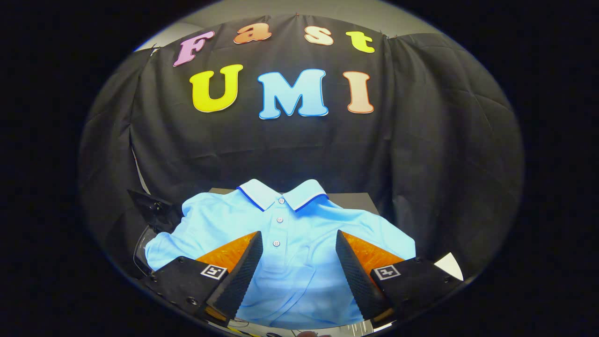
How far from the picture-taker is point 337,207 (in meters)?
0.244

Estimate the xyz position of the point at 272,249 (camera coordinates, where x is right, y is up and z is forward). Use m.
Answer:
(-0.044, -0.117, 0.184)

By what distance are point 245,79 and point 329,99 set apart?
0.457 metres

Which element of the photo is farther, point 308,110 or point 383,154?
point 383,154

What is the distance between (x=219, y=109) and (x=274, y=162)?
1.509 ft

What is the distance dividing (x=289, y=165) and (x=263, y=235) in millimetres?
639

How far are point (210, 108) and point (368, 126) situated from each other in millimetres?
865

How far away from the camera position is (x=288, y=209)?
0.838 feet

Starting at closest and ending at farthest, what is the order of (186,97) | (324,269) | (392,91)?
(324,269), (186,97), (392,91)

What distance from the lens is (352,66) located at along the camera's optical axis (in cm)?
60.0

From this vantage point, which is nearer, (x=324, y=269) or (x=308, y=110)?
(x=324, y=269)

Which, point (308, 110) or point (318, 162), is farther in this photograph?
point (318, 162)

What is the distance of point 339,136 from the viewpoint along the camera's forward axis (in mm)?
767

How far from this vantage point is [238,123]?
710mm

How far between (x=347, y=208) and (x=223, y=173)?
0.744 m

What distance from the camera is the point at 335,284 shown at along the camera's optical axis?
12.7cm

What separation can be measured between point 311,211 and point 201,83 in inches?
36.37

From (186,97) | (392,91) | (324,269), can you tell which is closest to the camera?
(324,269)

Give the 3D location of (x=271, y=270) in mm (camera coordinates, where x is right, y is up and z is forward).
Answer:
(-40, -137, 152)

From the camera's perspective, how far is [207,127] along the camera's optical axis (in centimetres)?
67.7

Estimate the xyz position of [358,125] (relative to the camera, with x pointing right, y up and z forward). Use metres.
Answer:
(0.291, 0.301, 0.743)

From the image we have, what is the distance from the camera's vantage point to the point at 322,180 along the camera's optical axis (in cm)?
87.7

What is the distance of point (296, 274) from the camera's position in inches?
5.79
